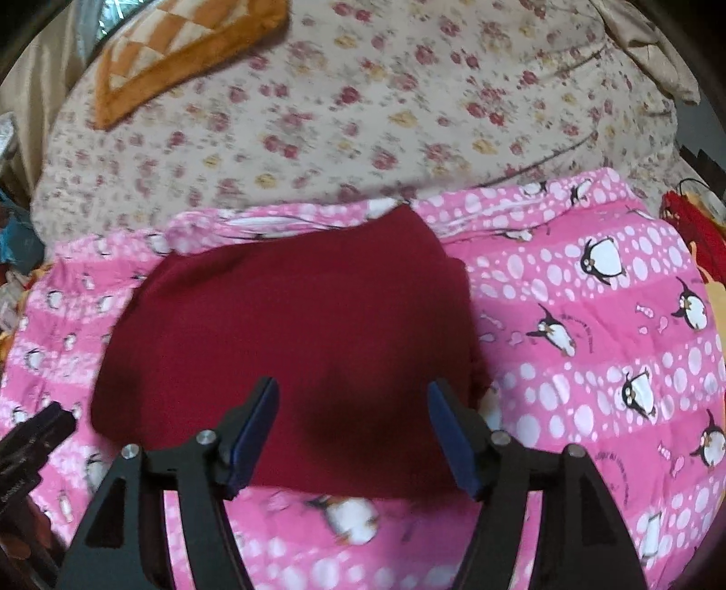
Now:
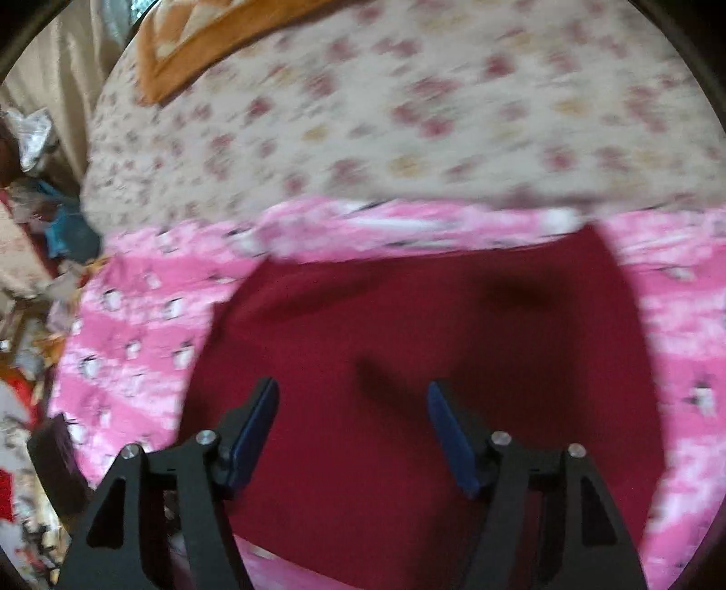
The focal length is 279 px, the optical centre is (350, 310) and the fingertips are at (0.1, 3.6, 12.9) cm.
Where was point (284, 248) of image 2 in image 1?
[184, 245]
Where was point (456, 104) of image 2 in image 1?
[310, 130]
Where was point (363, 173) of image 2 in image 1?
[239, 188]
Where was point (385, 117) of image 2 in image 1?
[259, 144]
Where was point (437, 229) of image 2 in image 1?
[285, 222]
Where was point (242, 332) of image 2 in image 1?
[151, 313]
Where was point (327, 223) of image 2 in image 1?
[212, 225]
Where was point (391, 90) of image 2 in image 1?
[266, 124]
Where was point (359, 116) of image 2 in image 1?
[242, 145]
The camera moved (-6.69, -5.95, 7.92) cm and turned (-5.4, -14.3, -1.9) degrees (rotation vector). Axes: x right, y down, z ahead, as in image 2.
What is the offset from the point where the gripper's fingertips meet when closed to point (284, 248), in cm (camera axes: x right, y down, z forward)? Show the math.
Match in image 1: (184, 245)
Lens distortion: too large to triangulate
Estimated depth: about 27.7 cm
Right of the camera: about -6.8 cm
Down from the camera: about -6.4 cm
Offset = (right, down, depth) - fingertips = (-6.8, -6.4, 27.7) - (0.1, 3.6, 12.9) = (-6.9, -10.0, 14.8) cm
Between the fingers? no
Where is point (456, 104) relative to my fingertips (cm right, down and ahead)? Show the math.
Match in image 1: (310, 130)
Lens distortion: too large to triangulate
Estimated depth: about 18.2 cm
Right of the camera: about 9.3 cm
Down from the camera: about -18.1 cm
Offset = (right, down, depth) - fingertips = (9.3, -18.1, 18.2) - (0.1, 3.6, 12.9) = (9.2, -21.7, 5.3) cm
Between the fingers? no
